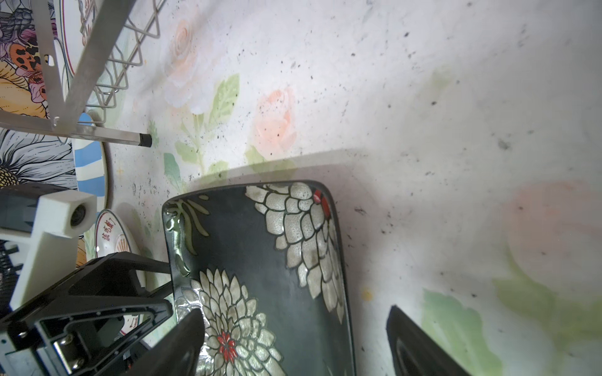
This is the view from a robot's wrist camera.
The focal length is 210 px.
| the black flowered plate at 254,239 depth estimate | 16.4 centimeters |
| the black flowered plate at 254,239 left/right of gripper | left |
